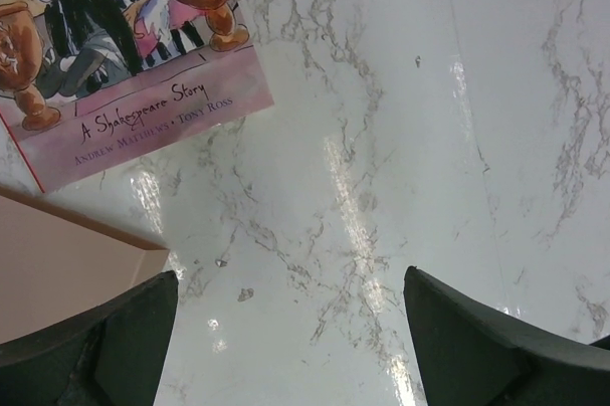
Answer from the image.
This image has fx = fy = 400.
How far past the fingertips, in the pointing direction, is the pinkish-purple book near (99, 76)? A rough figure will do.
10 centimeters ahead.
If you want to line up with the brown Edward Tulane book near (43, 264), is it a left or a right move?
Hmm, left.
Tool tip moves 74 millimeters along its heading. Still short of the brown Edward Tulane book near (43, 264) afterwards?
no
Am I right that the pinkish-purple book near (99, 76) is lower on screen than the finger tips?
No.
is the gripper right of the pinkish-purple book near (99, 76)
yes
